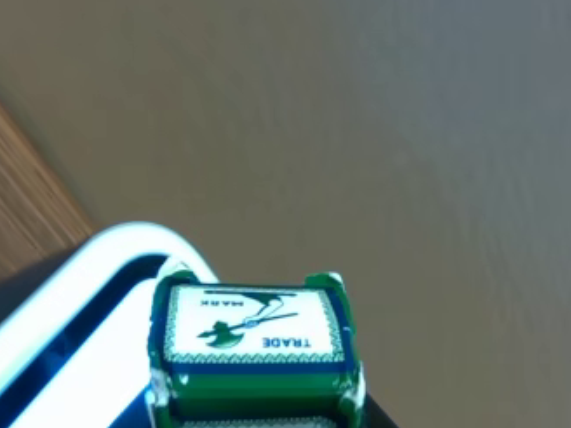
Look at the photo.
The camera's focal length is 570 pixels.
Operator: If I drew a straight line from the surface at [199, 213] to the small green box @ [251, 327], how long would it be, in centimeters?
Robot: 16.8 cm.
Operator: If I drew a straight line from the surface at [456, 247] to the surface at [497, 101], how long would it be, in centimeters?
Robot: 6.2 cm.
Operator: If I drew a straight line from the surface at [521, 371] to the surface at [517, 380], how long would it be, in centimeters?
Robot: 0.5 cm.
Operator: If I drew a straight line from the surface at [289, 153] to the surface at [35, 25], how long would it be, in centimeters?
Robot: 10.9 cm.
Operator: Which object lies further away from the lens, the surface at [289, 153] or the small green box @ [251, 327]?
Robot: The surface at [289, 153].
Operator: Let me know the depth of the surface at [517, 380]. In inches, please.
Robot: 10.4 in.
